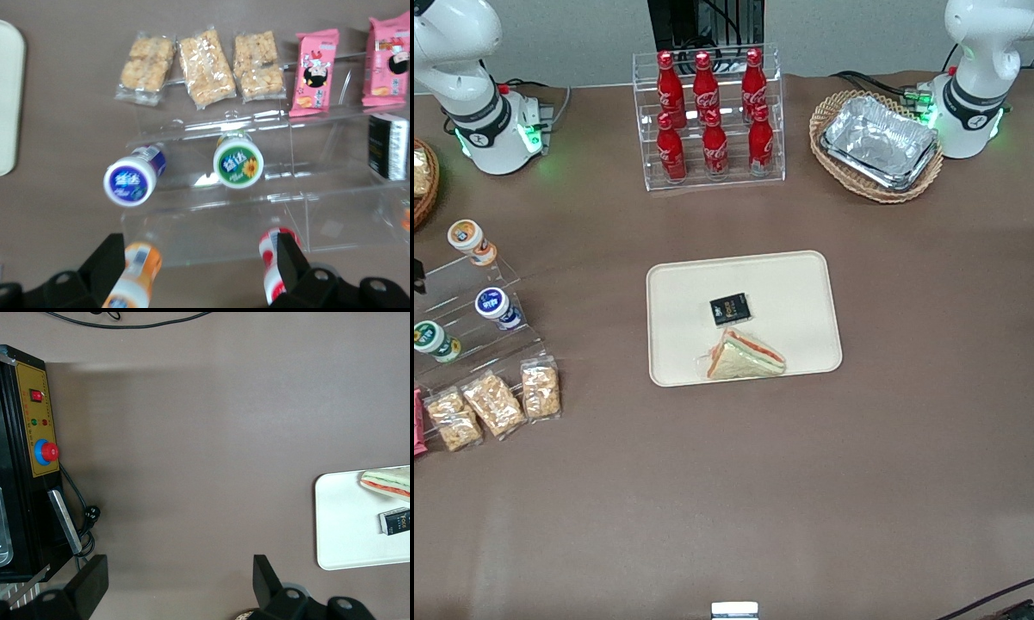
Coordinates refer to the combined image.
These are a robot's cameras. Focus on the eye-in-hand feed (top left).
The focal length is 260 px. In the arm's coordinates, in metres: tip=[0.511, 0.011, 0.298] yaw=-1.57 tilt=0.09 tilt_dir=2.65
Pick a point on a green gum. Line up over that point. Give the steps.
Green gum: pixel (238, 162)
Spot straight below the gripper: (216, 169)
Offset right in the image: about 0.024 m
Offset up in the image: about 0.008 m
Image right, in the arm's axes = (cos(yaw), sin(yaw)) = (cos(-1.57), sin(-1.57)) = (0.001, -1.000)
Image up, in the arm's axes = (-sin(yaw), cos(yaw)) = (1.000, 0.001)
Move = offset right * image right + offset up * image up = 0.024 * (0.001, -1.000) + 0.008 * (1.000, 0.001) = (0.008, -0.024) m
Target = tip + move = (0.511, 0.011) + (0.008, -0.024) = (0.519, -0.013) m
Distance to move = sqrt(0.008^2 + (-0.024)^2) = 0.025 m
Already lined up (within 0.02 m)? 0.025 >= 0.02, so no
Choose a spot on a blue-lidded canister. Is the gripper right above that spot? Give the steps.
Blue-lidded canister: pixel (132, 179)
Spot straight below the gripper: (216, 169)
Offset right in the image: about -0.094 m
Offset up in the image: about -0.010 m
Image right, in the arm's axes = (cos(yaw), sin(yaw)) = (cos(-1.57), sin(-1.57)) = (0.001, -1.000)
Image up, in the arm's axes = (-sin(yaw), cos(yaw)) = (1.000, 0.001)
Move = offset right * image right + offset up * image up = -0.094 * (0.001, -1.000) + (-0.010) * (1.000, 0.001) = (-0.010, 0.094) m
Target = tip + move = (0.511, 0.011) + (-0.010, 0.094) = (0.501, 0.105) m
Distance to move = sqrt((-0.010)^2 + 0.094^2) = 0.095 m
Lined up (within 0.02 m)? 0.095 >= 0.02, so no
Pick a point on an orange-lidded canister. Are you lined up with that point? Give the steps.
Orange-lidded canister: pixel (136, 277)
Spot straight below the gripper: (216, 169)
Offset right in the image: about -0.084 m
Offset up in the image: about -0.105 m
Image right, in the arm's axes = (cos(yaw), sin(yaw)) = (cos(-1.57), sin(-1.57)) = (0.001, -1.000)
Image up, in the arm's axes = (-sin(yaw), cos(yaw)) = (1.000, 0.001)
Move = offset right * image right + offset up * image up = -0.084 * (0.001, -1.000) + (-0.105) * (1.000, 0.001) = (-0.105, 0.084) m
Target = tip + move = (0.511, 0.011) + (-0.105, 0.084) = (0.406, 0.095) m
Distance to move = sqrt((-0.105)^2 + 0.084^2) = 0.134 m
Lined up (within 0.02 m)? 0.134 >= 0.02, so no
